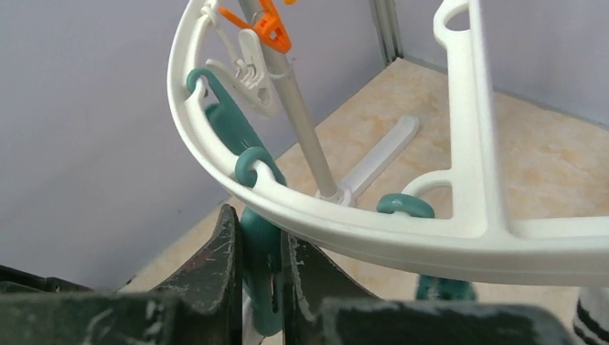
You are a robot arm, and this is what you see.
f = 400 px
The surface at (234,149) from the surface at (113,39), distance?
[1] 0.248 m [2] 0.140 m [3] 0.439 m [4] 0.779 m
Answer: [3]
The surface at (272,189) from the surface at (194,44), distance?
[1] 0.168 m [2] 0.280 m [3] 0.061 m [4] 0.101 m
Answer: [4]
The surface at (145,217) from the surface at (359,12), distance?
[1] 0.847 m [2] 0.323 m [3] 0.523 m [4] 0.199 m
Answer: [3]
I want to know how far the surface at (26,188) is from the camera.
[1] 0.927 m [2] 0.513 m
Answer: [2]
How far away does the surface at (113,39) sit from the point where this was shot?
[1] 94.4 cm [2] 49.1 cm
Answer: [2]
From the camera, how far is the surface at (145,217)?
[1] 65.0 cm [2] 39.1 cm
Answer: [1]
